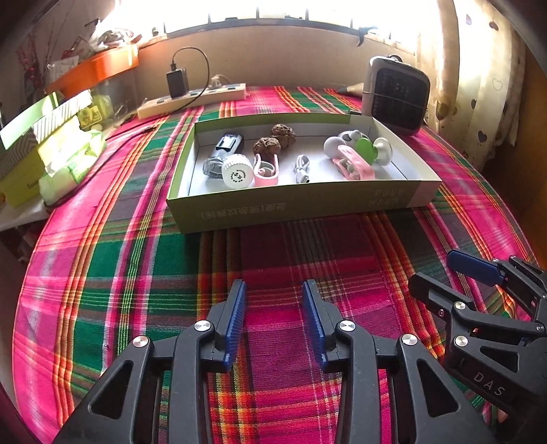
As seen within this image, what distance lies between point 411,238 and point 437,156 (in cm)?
23.6

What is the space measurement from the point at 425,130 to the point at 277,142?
1.332ft

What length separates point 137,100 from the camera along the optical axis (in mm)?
454

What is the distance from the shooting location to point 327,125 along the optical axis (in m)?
0.244

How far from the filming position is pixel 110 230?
15.8 cm

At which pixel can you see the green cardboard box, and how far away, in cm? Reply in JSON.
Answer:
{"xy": [294, 212], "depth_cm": 15.2}

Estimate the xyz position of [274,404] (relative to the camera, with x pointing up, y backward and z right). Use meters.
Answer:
(-0.092, -0.084, 0.001)

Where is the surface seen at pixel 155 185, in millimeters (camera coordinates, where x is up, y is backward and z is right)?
(50, -196, -125)

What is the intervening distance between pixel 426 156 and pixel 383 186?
21.1cm

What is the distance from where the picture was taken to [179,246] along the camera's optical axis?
0.486 feet

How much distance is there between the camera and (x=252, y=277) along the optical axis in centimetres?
13.4

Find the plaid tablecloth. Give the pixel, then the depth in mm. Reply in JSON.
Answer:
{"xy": [113, 273], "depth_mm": 131}

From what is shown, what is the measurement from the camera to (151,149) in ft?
0.816

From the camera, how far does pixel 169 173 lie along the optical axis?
0.680 feet

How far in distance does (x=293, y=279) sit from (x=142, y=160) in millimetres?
247

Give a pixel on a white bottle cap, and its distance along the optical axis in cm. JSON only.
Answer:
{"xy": [238, 174], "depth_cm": 17.1}

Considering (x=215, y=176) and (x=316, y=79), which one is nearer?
(x=215, y=176)

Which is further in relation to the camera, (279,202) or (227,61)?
(227,61)

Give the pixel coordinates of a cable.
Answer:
(302, 169)

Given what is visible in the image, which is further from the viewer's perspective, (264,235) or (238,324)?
(264,235)

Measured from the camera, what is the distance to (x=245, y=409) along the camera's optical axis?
0.082 m
